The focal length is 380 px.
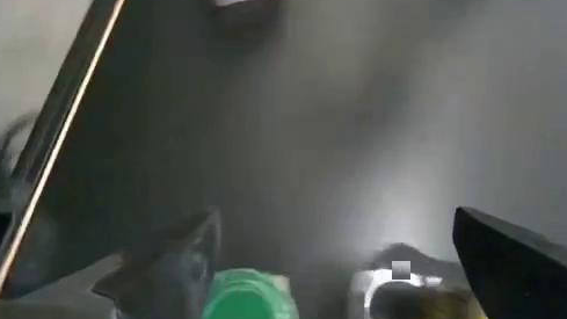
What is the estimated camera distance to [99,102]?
11.90 inches

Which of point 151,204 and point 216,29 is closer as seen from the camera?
point 151,204

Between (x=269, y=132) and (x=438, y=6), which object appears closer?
(x=269, y=132)

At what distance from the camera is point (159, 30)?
32.6 centimetres

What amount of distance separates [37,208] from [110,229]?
5.5 centimetres

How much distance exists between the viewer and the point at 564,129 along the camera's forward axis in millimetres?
298

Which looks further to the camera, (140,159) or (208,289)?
(140,159)

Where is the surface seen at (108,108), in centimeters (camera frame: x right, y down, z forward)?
(-13.7, -4.0, 30.0)

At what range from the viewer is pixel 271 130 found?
296 mm

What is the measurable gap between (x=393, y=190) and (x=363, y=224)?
1.40 inches

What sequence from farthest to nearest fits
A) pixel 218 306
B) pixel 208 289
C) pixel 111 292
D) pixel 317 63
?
pixel 317 63 > pixel 218 306 > pixel 208 289 > pixel 111 292

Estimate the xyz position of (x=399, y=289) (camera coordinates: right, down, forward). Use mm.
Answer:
(80, 90, 255)

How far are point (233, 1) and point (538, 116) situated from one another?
28.2cm

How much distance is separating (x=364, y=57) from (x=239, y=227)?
0.178 metres

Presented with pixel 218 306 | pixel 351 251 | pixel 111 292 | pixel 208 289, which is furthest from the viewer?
pixel 351 251

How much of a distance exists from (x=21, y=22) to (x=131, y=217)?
0.665 feet

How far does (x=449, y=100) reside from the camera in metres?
0.306

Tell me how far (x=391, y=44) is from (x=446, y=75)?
0.055 meters

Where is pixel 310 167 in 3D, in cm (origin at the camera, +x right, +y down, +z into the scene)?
(2.1, 0.6, 28.6)

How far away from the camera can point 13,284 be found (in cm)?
25.5

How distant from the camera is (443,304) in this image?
7.22 inches

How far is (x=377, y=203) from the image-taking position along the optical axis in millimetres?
276

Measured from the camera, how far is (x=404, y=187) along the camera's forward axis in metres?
0.281
